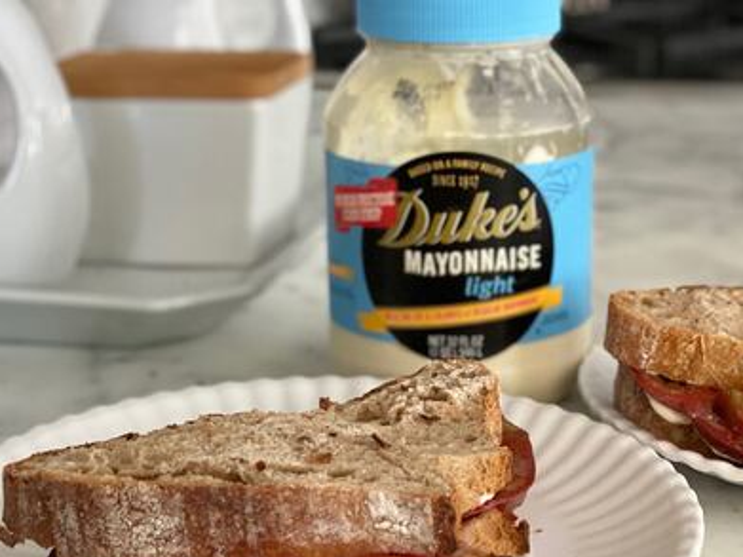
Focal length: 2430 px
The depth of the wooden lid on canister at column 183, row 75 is 102.1 cm.
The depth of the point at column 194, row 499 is 69.4 cm.
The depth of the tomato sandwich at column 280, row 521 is 69.2 cm.
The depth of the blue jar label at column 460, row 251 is 83.9 cm.
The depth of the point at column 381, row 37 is 82.7 cm.
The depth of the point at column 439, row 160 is 82.9 cm.
